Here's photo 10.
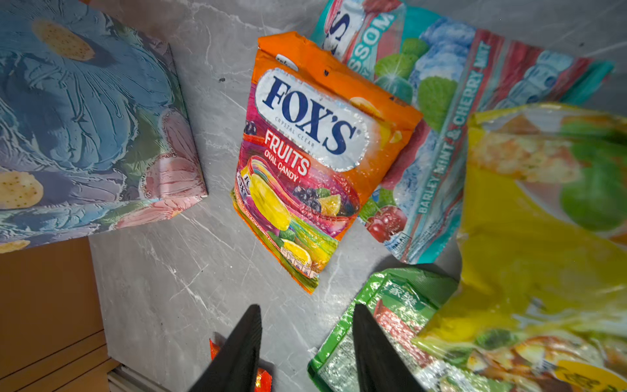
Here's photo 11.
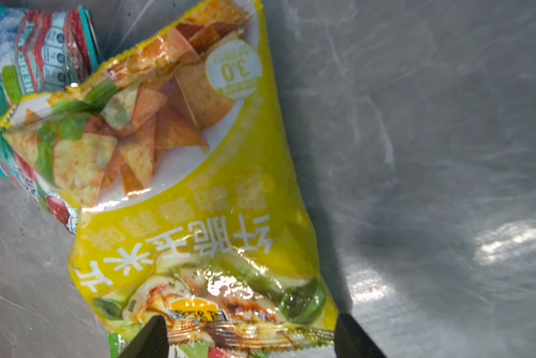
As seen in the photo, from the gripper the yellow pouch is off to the left.
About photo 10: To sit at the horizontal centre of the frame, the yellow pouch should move left.
